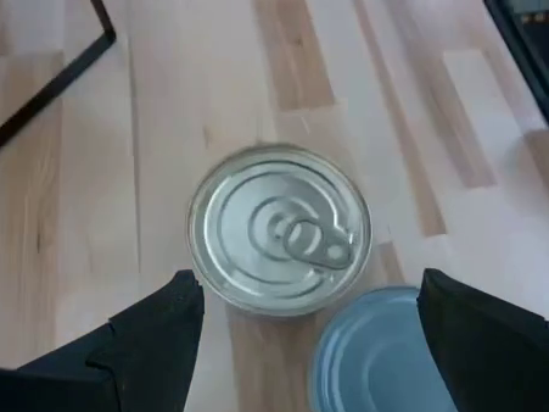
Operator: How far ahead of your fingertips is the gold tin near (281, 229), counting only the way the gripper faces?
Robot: 7.5 centimeters
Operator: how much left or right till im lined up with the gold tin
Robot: 0.7 centimeters left
